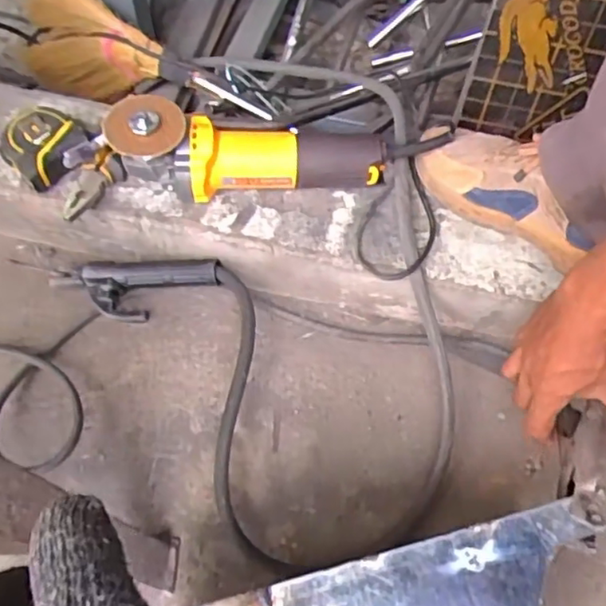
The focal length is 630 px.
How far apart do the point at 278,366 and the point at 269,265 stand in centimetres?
11.4

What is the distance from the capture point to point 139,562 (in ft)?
1.78

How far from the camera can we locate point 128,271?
0.69 meters

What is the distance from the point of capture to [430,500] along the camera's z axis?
1.997 feet

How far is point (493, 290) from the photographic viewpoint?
24.85 inches

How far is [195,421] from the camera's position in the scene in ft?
2.17

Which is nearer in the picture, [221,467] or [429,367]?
[221,467]

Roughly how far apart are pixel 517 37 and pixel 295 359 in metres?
0.41

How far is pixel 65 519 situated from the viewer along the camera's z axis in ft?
0.69

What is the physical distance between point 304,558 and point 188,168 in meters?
0.39

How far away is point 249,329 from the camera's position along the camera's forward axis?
617 millimetres

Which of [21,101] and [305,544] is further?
[21,101]

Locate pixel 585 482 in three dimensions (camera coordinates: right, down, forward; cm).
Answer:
(20.7, 13.1, 45.9)

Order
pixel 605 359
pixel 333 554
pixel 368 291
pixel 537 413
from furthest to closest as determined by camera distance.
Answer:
pixel 368 291, pixel 333 554, pixel 537 413, pixel 605 359

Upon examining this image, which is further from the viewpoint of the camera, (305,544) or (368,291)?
(368,291)

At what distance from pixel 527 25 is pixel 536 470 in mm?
451

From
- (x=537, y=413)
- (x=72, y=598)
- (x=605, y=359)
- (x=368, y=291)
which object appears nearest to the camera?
(x=72, y=598)

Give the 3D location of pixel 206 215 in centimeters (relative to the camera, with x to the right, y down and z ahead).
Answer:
(-10.1, -9.2, 65.8)

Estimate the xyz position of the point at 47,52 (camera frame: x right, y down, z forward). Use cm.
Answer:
(-37.4, -36.7, 91.4)

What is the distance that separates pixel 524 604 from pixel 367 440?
0.839ft

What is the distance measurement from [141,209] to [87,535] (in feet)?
1.63

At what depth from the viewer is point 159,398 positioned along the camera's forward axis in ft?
2.19

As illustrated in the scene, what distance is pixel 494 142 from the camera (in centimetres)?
65.7
